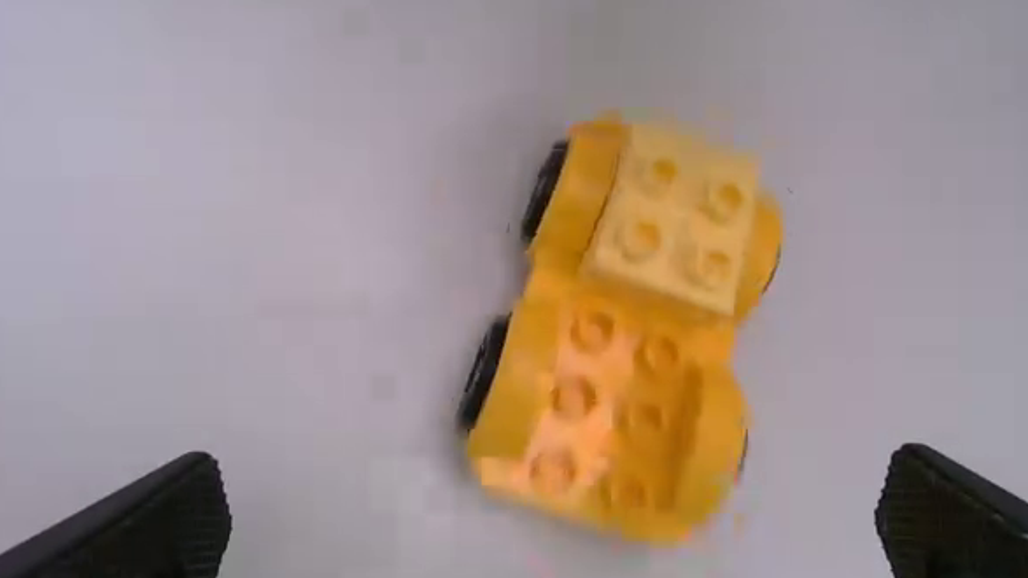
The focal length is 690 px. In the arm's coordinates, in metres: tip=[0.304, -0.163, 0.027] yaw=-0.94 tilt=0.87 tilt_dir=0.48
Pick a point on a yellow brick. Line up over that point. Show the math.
Yellow brick: pixel (671, 233)
Where the gripper would land: (512, 500)
Offset right in the image ~ 0.031 m
Offset up in the image ~ 0.053 m
Image right, in the arm's axes = (cos(yaw), sin(yaw)) = (cos(-0.94), sin(-0.94)) = (0.590, -0.808)
Image up, in the arm's axes = (-sin(yaw), cos(yaw)) = (0.808, 0.590)
Move = offset right * image right + offset up * image up = 0.031 * (0.590, -0.808) + 0.053 * (0.808, 0.590) = (0.061, 0.006) m
New position = tip + move = (0.304, -0.163) + (0.061, 0.006) = (0.365, -0.157) m
Length of the move = sqrt(0.061**2 + 0.006**2) = 0.061 m
Already lined up (within 0.02 m)? 0.061 >= 0.02, so no
